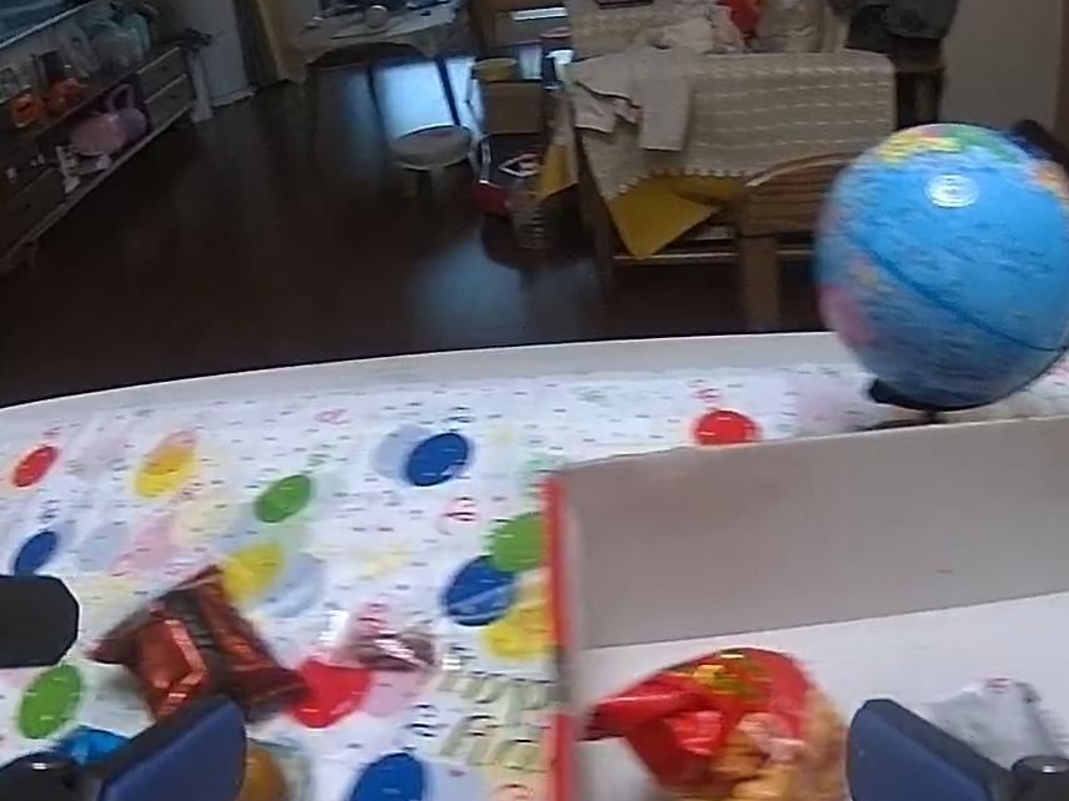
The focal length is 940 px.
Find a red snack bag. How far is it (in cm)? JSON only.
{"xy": [733, 729], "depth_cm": 31.3}
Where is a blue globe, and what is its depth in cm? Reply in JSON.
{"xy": [955, 245], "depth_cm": 36.6}
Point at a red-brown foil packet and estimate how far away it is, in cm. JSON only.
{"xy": [185, 644], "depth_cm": 41.8}
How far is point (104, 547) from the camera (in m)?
0.55
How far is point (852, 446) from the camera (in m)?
0.38
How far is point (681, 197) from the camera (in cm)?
205.5
